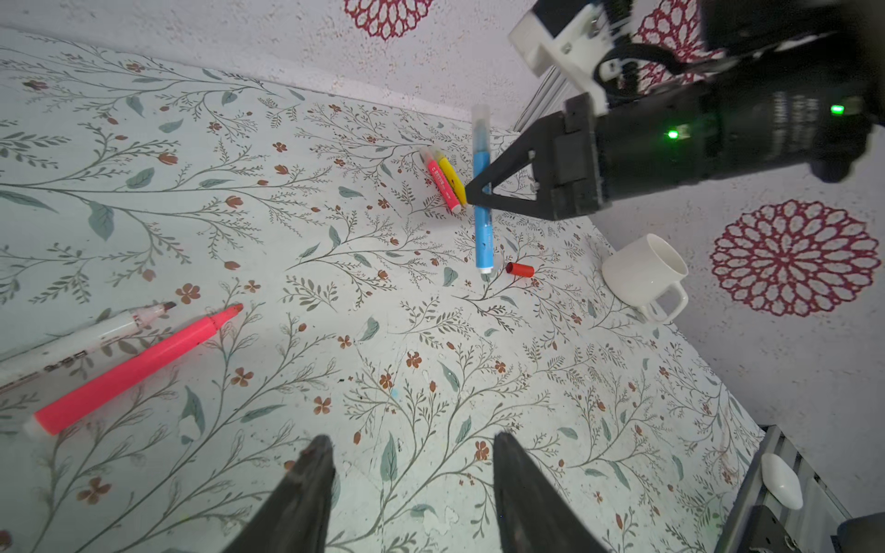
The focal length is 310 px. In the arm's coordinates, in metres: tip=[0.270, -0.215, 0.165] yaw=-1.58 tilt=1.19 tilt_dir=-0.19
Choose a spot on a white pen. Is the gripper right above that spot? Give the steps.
White pen: at (50, 355)
Going straight down, the gripper lands at: (314, 504)
Offset right in the picture ~ -0.171 m
Offset up in the picture ~ 0.062 m
Picture right, in the arm's axes = (cos(yaw), sin(yaw)) = (cos(-1.58), sin(-1.58)) = (-0.009, -1.000)
Picture up, in the arm's axes = (-sin(yaw), cos(yaw)) = (1.000, -0.009)
Move = offset right * picture right + offset up * picture up = -0.171 * (-0.009, -1.000) + 0.062 * (1.000, -0.009) = (0.064, 0.170) m
Target = tip + move = (0.270, -0.215) + (0.064, 0.170) = (0.334, -0.045) m
Distance to move = sqrt(0.064**2 + 0.170**2) = 0.182 m
Lined up (within 0.02 m)? 0.182 >= 0.02, so no
